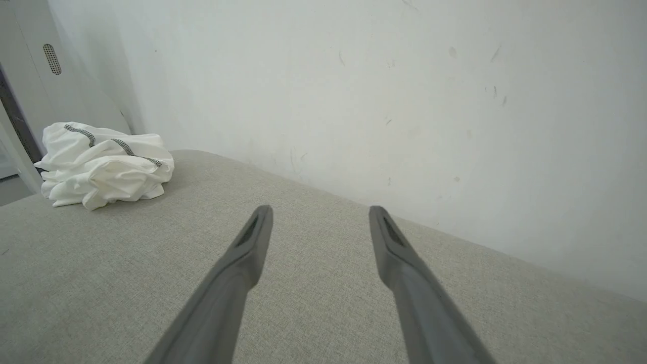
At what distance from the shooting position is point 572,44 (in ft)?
1.113

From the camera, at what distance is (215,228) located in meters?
0.341

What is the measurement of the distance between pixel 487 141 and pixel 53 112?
1243mm

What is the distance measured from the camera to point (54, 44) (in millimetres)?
716

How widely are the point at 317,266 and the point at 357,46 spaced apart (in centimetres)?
44.0

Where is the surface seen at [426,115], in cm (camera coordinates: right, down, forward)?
(19.3, -16.4, 47.1)

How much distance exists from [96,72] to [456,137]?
1.448 metres

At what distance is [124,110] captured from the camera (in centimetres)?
102.9

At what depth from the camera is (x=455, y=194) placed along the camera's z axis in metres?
0.495

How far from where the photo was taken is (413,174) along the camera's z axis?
0.522 meters

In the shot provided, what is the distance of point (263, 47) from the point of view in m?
0.594

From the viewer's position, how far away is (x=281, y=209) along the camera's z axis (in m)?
0.402

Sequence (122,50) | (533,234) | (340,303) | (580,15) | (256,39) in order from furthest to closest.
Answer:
(122,50)
(256,39)
(533,234)
(580,15)
(340,303)

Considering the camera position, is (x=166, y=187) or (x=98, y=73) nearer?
(x=166, y=187)

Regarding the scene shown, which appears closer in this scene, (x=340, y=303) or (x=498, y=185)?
(x=340, y=303)

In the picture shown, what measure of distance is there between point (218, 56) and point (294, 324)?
2.388 feet

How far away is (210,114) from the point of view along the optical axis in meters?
0.769

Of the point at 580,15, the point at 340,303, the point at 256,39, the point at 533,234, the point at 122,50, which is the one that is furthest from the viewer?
the point at 122,50

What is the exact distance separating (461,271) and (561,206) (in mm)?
284

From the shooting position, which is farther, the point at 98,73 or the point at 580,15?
the point at 98,73

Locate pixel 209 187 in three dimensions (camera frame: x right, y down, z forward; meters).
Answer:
(-0.212, -0.025, 0.454)

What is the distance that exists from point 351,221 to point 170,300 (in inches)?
9.67

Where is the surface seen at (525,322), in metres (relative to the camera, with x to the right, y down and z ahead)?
(0.190, 0.115, 0.230)
